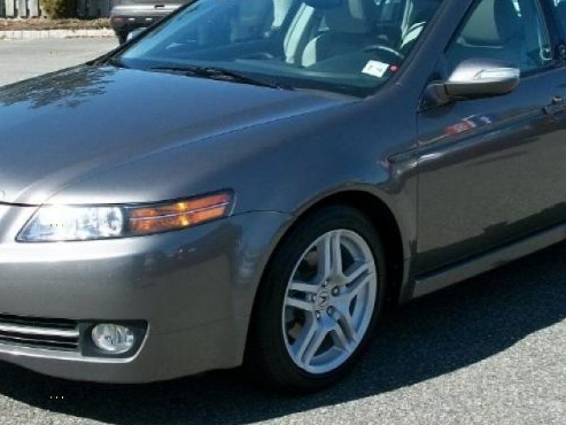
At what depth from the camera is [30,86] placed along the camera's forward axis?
4813mm

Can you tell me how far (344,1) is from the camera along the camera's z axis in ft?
16.2

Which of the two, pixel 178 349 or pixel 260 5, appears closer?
pixel 178 349

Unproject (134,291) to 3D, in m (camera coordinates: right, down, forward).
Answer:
(-0.48, 0.25, 3.48)

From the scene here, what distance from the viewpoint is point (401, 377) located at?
4.28 metres

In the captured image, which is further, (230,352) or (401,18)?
(401,18)

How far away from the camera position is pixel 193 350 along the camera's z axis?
3638 millimetres

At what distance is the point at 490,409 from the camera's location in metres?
3.99

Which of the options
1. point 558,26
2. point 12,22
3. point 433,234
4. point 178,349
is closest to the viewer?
point 178,349

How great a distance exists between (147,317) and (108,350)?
0.19 meters

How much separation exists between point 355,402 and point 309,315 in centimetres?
37

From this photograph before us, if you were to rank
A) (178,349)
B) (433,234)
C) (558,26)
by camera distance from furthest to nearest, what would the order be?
(558,26)
(433,234)
(178,349)

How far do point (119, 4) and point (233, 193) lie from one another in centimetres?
1464

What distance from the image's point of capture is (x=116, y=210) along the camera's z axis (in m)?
3.52

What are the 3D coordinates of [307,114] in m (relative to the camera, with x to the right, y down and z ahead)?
(0.09, -0.38, 4.11)

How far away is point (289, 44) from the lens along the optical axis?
15.9 feet

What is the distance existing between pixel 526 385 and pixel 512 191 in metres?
0.99

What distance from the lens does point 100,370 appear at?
358 cm

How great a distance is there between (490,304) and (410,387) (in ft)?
3.76

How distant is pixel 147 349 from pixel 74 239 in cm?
44

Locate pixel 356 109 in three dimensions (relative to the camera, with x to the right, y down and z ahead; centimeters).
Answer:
(29, -40, 420)

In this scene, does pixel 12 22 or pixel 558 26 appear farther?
pixel 12 22

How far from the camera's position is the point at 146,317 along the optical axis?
352cm
